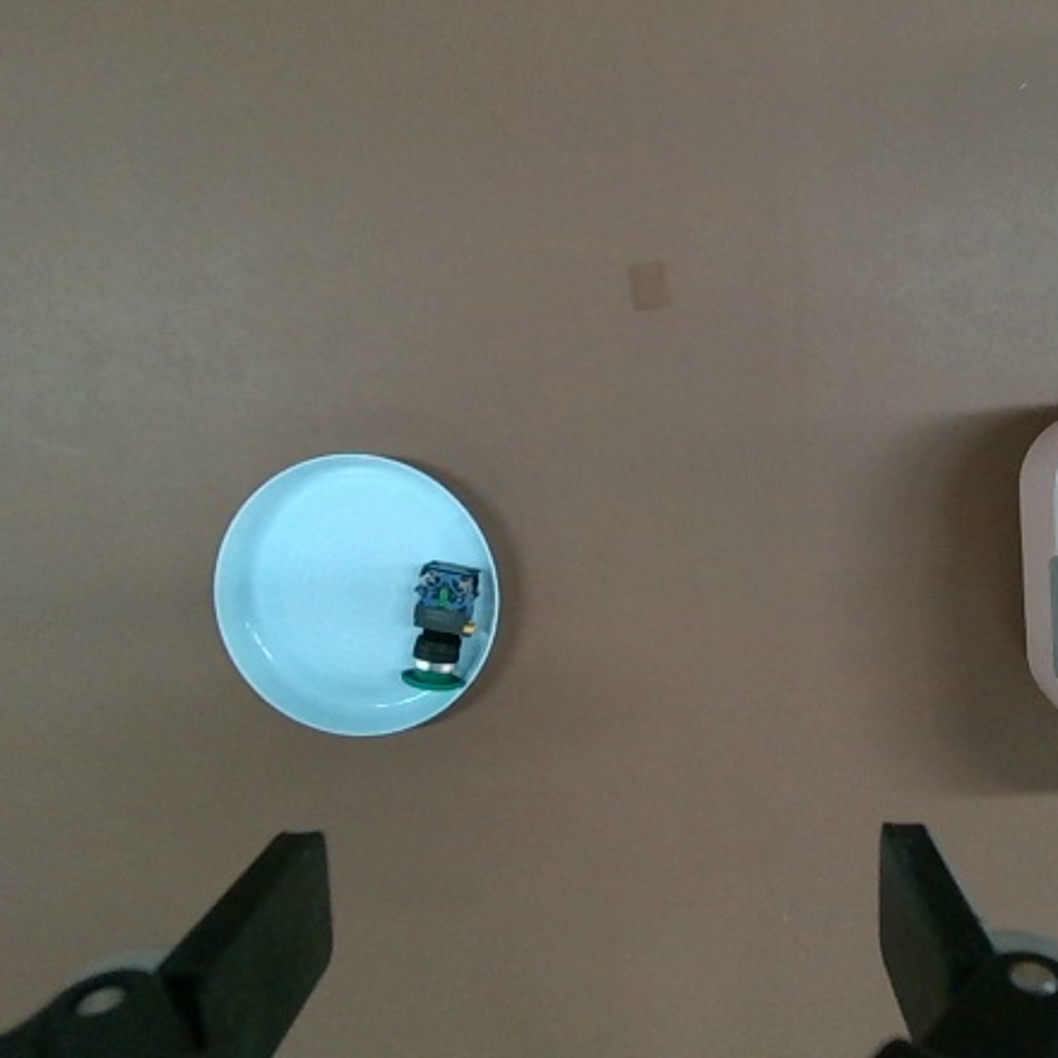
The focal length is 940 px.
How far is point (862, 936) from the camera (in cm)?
63.3
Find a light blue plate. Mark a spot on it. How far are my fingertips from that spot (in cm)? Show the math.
Where the fingertips would meet: pixel (610, 843), depth: about 16.4 cm
Light blue plate: pixel (321, 554), depth: about 61.2 cm
Forward = object depth - fingertip depth = 61.2 - 16.4 = 44.8 cm
Right of the fingertips: about -21.9 cm
Down from the fingertips: about -2.1 cm
Total distance = sqrt(forward^2 + right^2 + down^2) = sqrt(44.8^2 + (-21.9)^2 + (-2.1)^2) = 49.9 cm
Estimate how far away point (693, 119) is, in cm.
58.2
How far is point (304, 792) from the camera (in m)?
0.630
